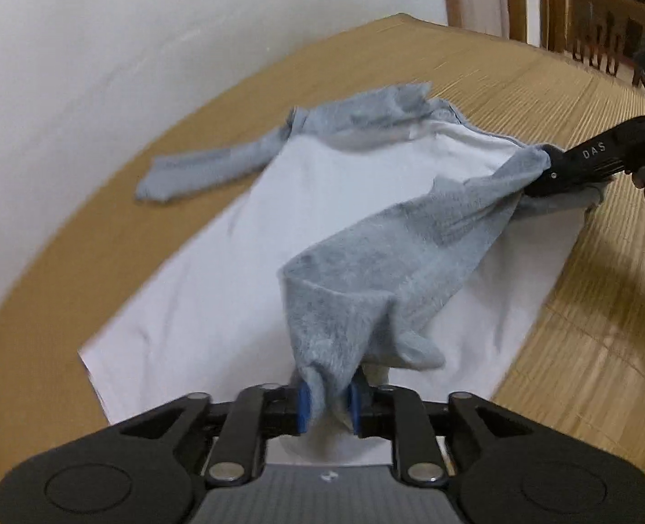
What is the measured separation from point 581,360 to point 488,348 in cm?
7.4

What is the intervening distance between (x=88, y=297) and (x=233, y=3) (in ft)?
1.878

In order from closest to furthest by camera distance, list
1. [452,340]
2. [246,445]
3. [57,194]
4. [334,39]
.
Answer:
[246,445] < [452,340] < [57,194] < [334,39]

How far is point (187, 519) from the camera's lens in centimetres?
4.1

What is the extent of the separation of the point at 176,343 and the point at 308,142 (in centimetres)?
26.0

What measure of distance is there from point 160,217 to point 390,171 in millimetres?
282

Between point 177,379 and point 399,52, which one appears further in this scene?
point 399,52

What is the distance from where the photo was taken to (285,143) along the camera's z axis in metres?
0.382

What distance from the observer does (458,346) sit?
207 millimetres

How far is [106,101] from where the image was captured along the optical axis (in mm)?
448

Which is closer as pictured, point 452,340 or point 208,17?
point 452,340

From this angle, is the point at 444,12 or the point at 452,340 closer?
the point at 452,340

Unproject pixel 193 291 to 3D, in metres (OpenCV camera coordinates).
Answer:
(-0.120, 0.026, 0.299)

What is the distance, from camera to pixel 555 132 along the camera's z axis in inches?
12.33

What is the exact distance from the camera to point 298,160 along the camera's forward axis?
363 mm

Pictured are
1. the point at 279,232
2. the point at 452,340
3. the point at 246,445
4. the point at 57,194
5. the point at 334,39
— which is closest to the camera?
the point at 246,445

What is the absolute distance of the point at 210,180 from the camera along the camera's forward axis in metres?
0.398

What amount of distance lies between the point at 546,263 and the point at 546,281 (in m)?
0.017

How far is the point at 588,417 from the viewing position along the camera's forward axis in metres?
0.153

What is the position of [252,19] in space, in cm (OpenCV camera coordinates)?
(-14.3, -49.0, 54.0)

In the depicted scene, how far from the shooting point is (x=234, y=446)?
0.214 ft

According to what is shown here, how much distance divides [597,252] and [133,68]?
2.276 feet

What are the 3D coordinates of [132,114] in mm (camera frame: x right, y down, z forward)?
(-345, -272, 499)
